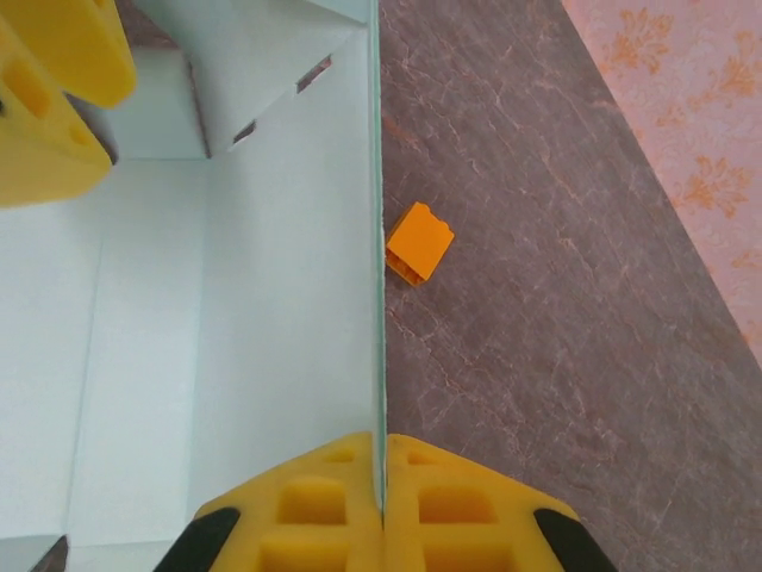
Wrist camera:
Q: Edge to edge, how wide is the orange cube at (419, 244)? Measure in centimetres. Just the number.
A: 3.3
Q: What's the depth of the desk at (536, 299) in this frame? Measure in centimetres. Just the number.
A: 32.2
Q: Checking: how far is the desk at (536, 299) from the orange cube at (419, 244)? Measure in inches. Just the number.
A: 4.1
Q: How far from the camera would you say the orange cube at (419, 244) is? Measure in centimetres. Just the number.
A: 27.0
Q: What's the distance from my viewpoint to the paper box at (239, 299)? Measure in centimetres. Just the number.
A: 15.9
